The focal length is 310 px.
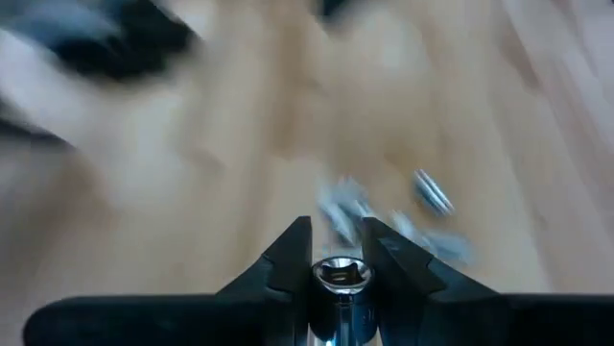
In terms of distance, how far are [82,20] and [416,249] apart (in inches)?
15.12

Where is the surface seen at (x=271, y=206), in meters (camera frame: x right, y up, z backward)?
(-0.027, -0.021, -0.221)

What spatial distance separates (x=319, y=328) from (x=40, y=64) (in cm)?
42.2

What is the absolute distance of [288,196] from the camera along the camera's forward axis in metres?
0.223

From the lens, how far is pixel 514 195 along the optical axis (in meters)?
0.206

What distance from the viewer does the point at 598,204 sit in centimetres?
19.7

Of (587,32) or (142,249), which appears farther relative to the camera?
(587,32)

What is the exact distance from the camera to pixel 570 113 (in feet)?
0.771

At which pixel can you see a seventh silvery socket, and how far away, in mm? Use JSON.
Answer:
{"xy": [342, 277], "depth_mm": 83}

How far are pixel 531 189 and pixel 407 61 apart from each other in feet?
0.488

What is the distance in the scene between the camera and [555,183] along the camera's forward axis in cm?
20.7

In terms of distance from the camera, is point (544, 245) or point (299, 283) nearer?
point (299, 283)

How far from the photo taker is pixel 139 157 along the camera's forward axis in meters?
0.256

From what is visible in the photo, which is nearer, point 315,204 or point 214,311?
point 214,311

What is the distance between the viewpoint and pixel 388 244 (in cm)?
8.3

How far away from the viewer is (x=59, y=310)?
0.116 feet

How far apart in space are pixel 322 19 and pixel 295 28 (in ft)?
0.101

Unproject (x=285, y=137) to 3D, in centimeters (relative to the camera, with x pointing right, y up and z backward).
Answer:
(-2.0, 3.1, -25.1)
